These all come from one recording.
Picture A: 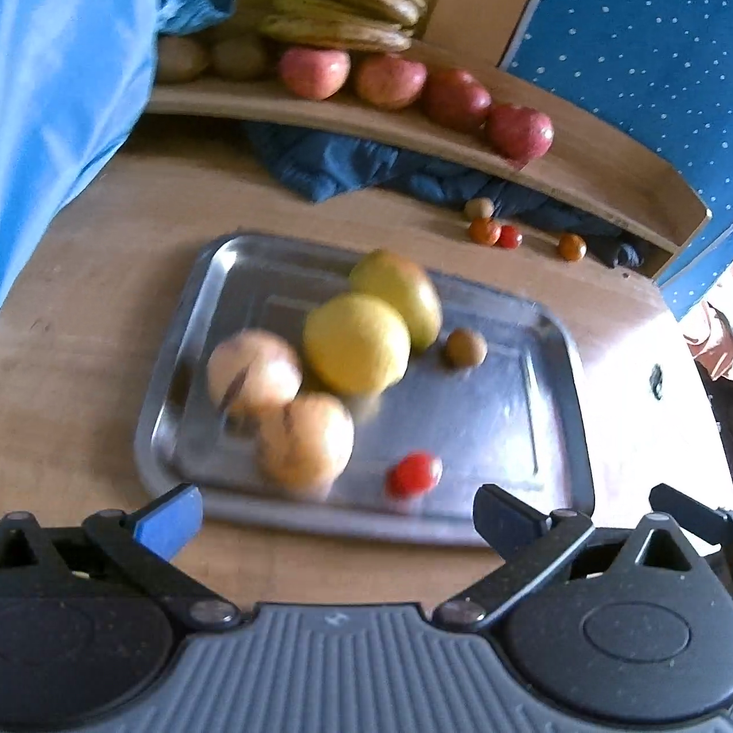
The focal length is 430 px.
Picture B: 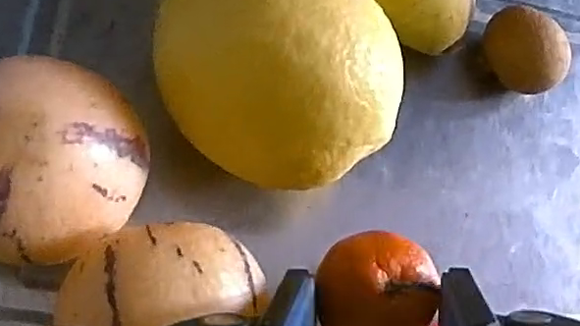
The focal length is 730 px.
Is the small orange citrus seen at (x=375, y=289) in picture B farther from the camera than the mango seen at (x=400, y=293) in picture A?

No.

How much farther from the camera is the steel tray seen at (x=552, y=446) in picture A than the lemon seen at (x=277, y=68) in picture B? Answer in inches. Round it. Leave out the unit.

5

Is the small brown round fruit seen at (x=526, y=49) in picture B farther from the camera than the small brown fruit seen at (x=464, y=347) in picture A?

No.

